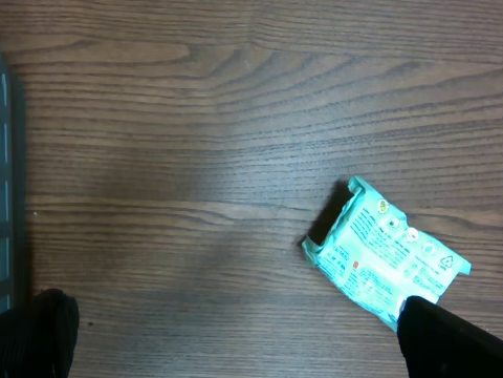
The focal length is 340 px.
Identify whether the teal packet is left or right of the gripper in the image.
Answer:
right
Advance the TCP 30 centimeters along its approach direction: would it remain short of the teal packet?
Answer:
no
